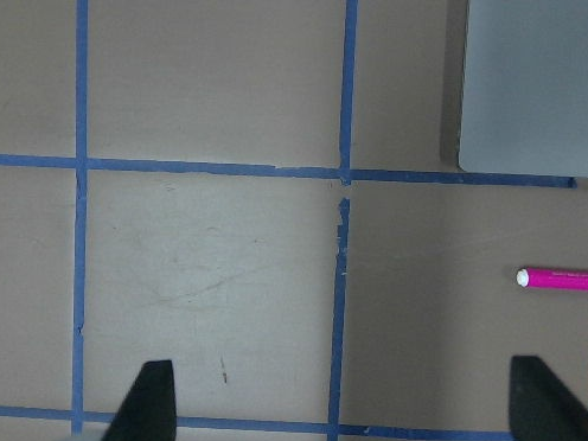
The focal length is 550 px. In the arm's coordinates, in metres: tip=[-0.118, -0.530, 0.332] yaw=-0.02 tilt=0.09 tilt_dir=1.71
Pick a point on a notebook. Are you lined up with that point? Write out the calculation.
Notebook: pixel (568, 88)
Where the gripper would land: (318, 226)
Error right in the picture: about 0.219 m
Error up in the picture: about 0.117 m
Picture right, in the arm's axes = (cos(yaw), sin(yaw)) = (cos(-0.02), sin(-0.02)) = (1.000, -0.020)
Picture up, in the arm's axes = (-sin(yaw), cos(yaw)) = (0.020, 1.000)
Move = error right * picture right + error up * picture up = 0.219 * (1.000, -0.020) + 0.117 * (0.020, 1.000) = (0.221, 0.113) m
New position = tip + move = (-0.118, -0.530) + (0.221, 0.113) = (0.103, -0.417) m
Length of the move = sqrt(0.221^2 + 0.113^2) = 0.248 m
Lined up (within 0.02 m)? 0.248 >= 0.02, so no
